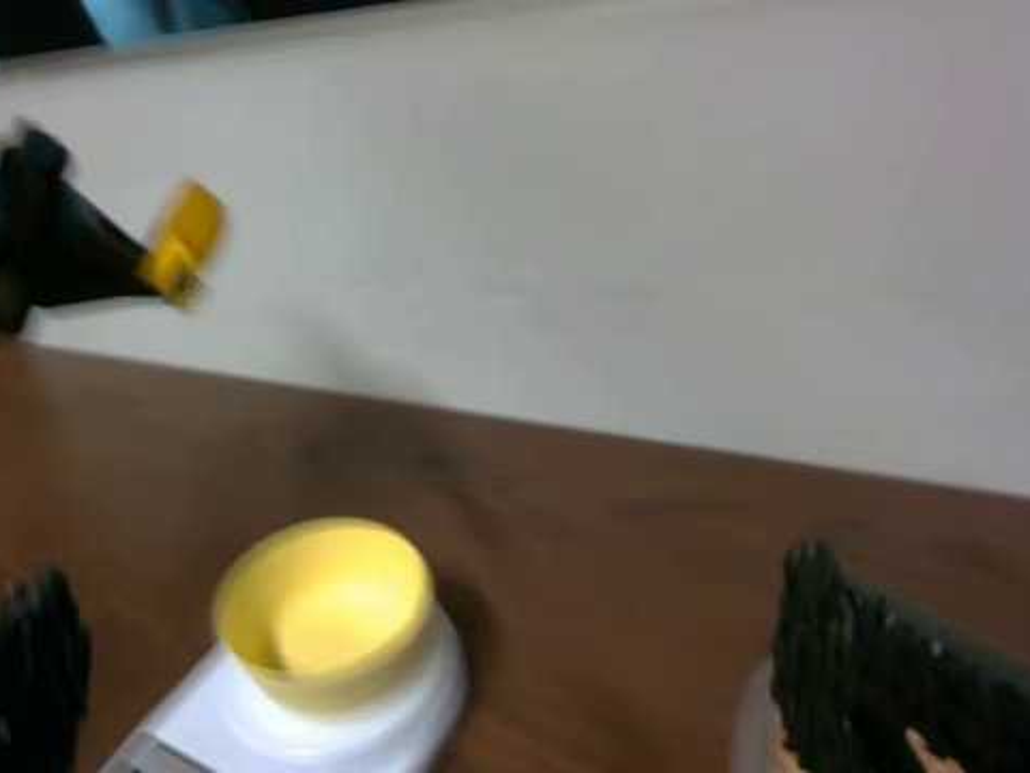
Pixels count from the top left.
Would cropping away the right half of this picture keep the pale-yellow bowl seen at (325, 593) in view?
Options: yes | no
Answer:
yes
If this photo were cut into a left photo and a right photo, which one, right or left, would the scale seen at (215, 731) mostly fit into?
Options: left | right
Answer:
left
